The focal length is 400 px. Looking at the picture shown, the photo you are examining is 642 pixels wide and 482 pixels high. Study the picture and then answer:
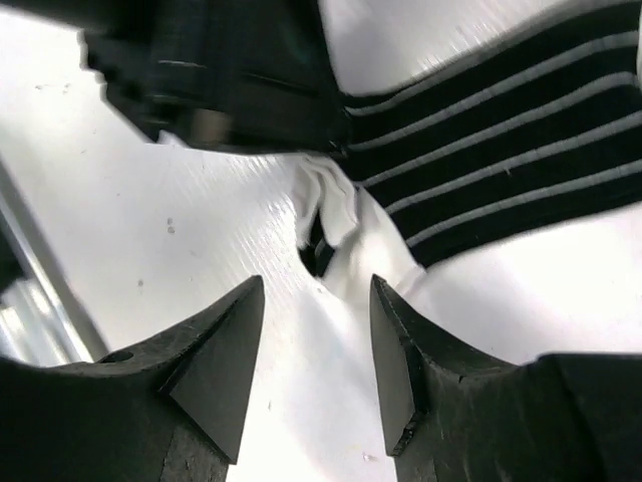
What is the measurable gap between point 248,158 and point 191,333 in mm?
139

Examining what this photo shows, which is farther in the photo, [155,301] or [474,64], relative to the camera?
[155,301]

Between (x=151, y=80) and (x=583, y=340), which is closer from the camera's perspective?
(x=151, y=80)

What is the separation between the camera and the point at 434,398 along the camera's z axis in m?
0.056

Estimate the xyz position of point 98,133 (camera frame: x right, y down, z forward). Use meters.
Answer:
(-0.143, -0.066, 0.243)

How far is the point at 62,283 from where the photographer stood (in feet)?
0.841

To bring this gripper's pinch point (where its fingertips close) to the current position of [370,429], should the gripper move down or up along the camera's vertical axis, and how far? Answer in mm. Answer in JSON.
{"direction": "down", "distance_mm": 76}

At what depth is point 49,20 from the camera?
9.4cm

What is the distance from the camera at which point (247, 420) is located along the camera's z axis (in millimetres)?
217

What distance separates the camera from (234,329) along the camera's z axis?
0.105 meters

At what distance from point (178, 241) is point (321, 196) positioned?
97mm

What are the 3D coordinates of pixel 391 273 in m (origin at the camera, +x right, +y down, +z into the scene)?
(0.030, 0.016, 0.187)

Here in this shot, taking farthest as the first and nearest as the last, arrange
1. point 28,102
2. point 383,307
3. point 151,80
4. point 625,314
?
point 28,102
point 625,314
point 383,307
point 151,80

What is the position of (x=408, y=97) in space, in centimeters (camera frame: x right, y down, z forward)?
(3.6, -6.5, 18.0)

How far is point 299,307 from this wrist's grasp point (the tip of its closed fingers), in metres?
0.060

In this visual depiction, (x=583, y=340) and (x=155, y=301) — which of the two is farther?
(x=155, y=301)

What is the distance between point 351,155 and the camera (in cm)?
18.6

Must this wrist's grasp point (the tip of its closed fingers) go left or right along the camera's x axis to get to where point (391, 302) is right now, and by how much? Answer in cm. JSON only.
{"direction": "right", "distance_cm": 2.3}

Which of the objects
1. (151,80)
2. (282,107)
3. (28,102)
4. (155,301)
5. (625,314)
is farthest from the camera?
(28,102)

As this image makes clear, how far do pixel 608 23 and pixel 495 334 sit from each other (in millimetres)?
135

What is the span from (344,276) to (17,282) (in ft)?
0.764

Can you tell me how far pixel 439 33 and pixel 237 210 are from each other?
133mm

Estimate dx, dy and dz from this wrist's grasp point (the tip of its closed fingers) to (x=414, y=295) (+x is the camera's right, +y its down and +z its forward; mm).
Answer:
(46, 8, 38)

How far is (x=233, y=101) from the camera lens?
113mm

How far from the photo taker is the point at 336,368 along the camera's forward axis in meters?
0.200

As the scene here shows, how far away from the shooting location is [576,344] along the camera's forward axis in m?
0.167

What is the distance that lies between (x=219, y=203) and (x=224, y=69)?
0.123 m
